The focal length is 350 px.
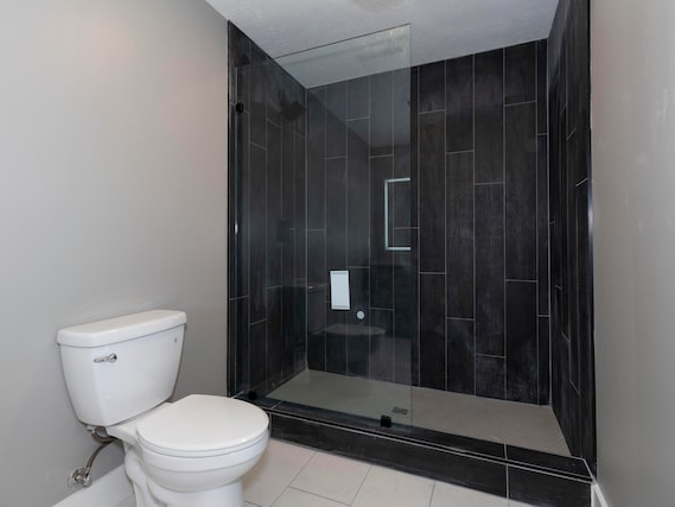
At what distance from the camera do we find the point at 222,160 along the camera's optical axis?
2.11m

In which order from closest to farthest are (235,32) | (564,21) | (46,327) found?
1. (46,327)
2. (564,21)
3. (235,32)

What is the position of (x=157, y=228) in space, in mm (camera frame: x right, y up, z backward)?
(-856, 118, -1681)

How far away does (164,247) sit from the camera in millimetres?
1719

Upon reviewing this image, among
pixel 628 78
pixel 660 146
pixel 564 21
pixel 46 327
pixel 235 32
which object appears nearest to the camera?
pixel 660 146

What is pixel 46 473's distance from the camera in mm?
1270

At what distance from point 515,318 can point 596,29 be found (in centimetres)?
160

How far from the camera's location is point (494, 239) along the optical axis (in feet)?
7.65

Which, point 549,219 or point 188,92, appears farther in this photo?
point 549,219

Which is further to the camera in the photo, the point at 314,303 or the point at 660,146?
the point at 314,303

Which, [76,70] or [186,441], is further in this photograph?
[76,70]

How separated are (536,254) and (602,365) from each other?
107 centimetres

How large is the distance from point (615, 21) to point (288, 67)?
167 cm

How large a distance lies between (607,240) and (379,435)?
1278 mm

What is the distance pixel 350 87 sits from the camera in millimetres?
2059

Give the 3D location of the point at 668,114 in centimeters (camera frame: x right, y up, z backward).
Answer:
(78, 33, -84)

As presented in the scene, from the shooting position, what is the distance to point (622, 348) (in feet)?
3.66

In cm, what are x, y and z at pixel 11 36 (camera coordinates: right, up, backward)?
(-108, 72, -117)

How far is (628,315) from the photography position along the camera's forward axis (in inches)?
42.4

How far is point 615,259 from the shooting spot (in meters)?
1.17

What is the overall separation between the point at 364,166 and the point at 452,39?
40.1 inches

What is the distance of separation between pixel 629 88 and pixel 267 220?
182 centimetres

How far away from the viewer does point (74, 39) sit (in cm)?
135
